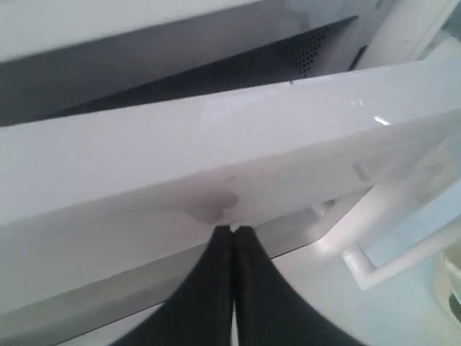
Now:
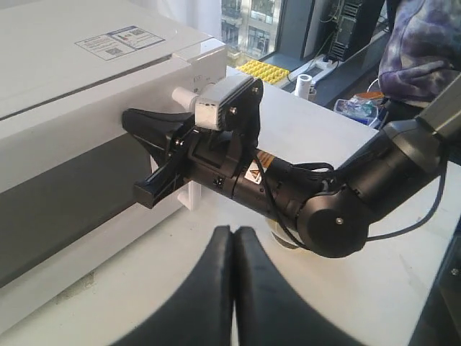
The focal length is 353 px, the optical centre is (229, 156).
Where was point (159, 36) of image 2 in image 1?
out of view
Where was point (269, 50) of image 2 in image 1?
out of view
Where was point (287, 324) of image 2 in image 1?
on the gripper
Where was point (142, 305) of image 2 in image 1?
out of view
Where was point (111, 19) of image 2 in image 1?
out of view
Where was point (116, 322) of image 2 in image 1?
out of view
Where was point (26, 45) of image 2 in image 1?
out of view
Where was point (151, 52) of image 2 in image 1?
out of view
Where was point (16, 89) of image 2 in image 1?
out of view
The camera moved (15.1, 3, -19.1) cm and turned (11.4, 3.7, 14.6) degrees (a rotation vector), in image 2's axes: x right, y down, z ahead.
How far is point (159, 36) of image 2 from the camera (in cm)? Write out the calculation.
Match in image 1: out of view, so can't triangulate
Depth ≈ 46.7 cm
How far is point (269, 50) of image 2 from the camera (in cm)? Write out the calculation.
Match in image 1: out of view, so can't triangulate
Depth ≈ 276.3 cm
